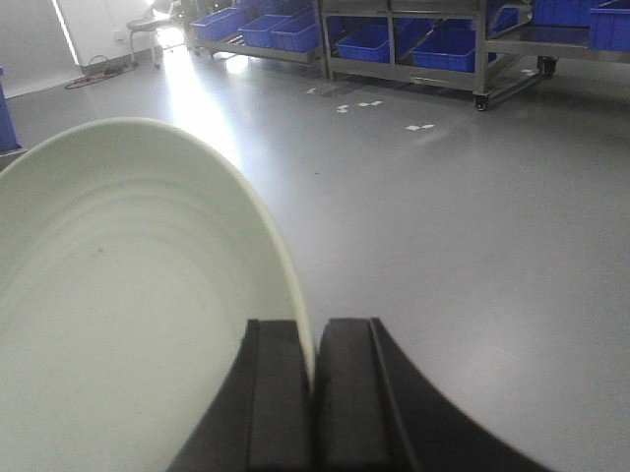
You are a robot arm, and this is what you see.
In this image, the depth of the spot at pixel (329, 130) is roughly 2.92 meters.
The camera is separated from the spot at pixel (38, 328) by 0.21 meters.
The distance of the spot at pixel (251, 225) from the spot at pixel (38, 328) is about 0.12 meters.
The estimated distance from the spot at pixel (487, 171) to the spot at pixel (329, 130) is 1.05 meters.
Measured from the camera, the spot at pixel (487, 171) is 2.19 meters away.
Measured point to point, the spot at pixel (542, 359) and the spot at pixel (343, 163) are 1.44 meters apart.
